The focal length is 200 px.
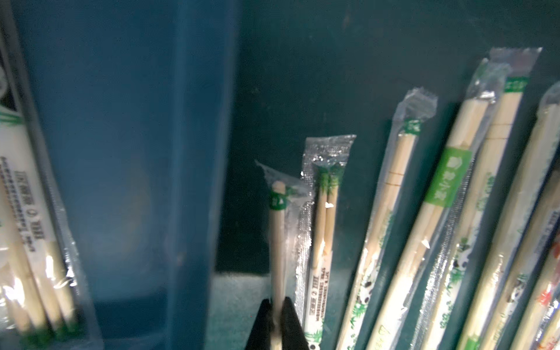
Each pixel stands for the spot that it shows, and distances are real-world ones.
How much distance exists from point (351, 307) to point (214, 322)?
0.272ft

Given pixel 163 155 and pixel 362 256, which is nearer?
pixel 163 155

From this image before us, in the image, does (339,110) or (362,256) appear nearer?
(339,110)

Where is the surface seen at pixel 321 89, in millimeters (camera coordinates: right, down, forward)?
(19, -36, 83)

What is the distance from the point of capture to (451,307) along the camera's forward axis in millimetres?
130

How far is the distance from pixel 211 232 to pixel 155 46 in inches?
2.94

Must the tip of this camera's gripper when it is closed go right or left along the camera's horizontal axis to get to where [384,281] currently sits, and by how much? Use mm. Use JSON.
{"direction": "right", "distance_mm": 66}

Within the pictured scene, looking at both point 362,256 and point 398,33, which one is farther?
point 362,256

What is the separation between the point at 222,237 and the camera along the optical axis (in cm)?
9.8

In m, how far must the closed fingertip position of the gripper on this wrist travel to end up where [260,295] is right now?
0.022

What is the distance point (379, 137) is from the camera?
0.092 m

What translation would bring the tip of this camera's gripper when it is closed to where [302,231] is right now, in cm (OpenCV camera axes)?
(1.2, -2.6, 0.4)

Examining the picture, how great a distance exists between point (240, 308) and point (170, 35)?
0.127 meters

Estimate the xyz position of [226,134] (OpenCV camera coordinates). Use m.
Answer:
(-0.022, -0.019, 0.084)

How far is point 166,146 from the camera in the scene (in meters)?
0.082

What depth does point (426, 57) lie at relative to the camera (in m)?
0.083

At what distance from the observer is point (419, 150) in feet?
0.316

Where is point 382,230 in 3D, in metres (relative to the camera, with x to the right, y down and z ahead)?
(0.057, 0.025, 0.107)

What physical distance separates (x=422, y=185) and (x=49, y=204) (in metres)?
0.174

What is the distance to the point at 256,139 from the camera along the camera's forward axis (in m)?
0.086

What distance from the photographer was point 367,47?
0.080 meters

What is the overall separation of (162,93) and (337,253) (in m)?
0.109

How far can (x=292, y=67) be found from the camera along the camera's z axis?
0.259ft

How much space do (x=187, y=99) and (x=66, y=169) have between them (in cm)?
5.7

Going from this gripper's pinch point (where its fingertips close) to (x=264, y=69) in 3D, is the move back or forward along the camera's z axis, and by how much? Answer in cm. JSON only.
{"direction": "back", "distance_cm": 1.7}
